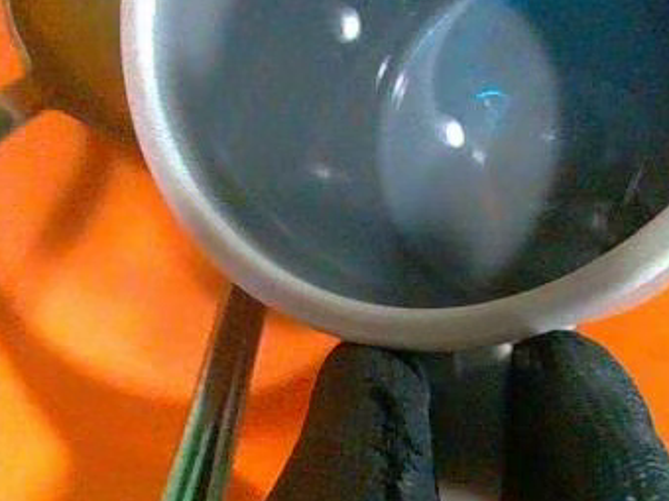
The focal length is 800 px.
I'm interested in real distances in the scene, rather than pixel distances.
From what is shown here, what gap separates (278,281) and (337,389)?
0.020 m

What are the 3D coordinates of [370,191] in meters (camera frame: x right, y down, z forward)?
(0.006, -0.010, 0.134)

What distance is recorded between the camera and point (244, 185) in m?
0.118

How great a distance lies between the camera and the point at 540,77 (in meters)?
0.128

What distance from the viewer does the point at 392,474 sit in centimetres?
6.5

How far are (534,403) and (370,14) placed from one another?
0.079 metres

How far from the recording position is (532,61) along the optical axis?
128 mm

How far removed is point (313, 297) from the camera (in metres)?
0.089

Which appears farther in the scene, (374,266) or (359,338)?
(374,266)

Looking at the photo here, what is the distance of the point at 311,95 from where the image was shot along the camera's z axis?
0.129m

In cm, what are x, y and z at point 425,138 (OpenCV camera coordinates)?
(1.5, -1.9, 13.4)

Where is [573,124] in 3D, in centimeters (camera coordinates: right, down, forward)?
(3.8, -2.0, 12.4)

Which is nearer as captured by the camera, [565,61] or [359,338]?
[359,338]

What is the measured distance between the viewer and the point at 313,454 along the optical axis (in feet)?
0.227

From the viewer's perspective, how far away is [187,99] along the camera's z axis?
11.0 centimetres

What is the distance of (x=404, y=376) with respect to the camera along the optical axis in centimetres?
7.9

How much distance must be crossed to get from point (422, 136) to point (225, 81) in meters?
0.035
